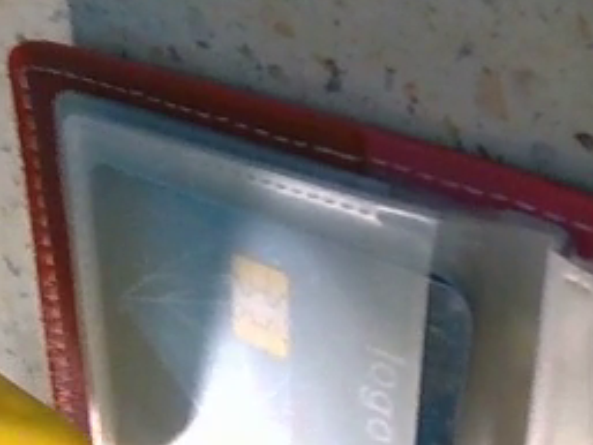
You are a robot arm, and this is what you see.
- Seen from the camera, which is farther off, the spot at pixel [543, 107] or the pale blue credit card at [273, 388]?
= pale blue credit card at [273, 388]
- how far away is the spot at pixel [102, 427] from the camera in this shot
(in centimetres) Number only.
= 14.4
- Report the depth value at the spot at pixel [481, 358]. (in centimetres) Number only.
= 8.8
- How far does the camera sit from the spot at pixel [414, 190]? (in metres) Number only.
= 0.092
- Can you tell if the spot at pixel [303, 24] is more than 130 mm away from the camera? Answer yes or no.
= No.
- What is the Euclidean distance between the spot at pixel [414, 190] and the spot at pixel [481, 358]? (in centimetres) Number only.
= 1.8
